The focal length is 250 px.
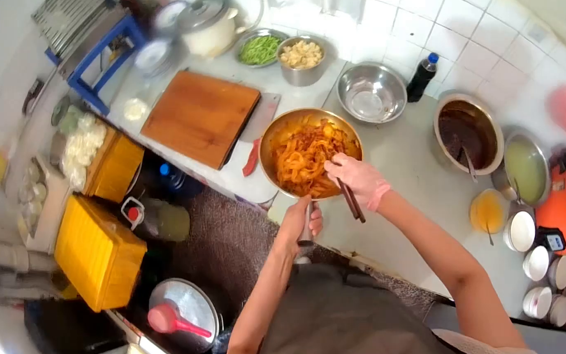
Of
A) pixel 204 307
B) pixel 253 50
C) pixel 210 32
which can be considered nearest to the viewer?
pixel 210 32

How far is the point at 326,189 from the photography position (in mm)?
575

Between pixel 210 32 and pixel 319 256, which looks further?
pixel 319 256

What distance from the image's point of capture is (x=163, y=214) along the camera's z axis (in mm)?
1251

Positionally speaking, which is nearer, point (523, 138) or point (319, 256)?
point (523, 138)

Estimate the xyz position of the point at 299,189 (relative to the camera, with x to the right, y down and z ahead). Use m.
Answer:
(0.037, 0.030, 0.584)

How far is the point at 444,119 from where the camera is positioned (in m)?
0.67

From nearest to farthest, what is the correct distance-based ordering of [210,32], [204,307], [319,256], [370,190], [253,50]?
[370,190]
[210,32]
[253,50]
[204,307]
[319,256]

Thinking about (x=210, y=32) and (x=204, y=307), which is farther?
(x=204, y=307)

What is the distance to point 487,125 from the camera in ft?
1.94

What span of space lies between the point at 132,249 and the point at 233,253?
0.64 m

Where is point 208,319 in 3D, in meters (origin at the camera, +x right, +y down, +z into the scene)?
(-0.360, 0.651, 0.992)

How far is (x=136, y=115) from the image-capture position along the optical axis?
83.9 centimetres

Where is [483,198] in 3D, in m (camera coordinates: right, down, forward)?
(0.592, 0.073, 0.577)

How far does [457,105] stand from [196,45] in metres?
0.95

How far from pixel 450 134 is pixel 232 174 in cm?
68.6

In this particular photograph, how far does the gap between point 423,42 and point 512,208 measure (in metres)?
0.59

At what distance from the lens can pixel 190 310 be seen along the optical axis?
1.03 meters

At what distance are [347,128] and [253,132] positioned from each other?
0.32m

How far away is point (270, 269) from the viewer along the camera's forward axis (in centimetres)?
43.7

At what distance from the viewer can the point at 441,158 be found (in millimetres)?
673

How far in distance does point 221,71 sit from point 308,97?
0.34 metres

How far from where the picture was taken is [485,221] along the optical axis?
57.7 cm
